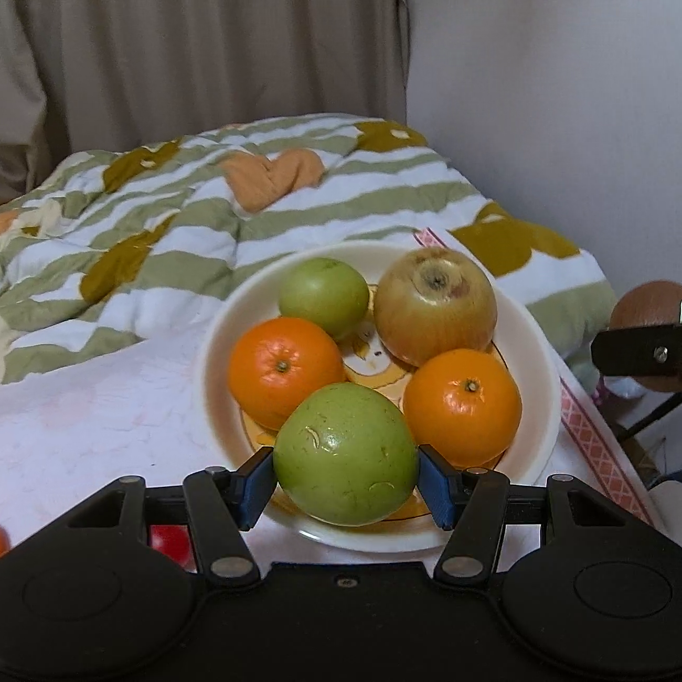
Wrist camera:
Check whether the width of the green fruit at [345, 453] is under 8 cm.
Yes.

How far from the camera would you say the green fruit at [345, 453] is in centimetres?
About 12.2 cm.

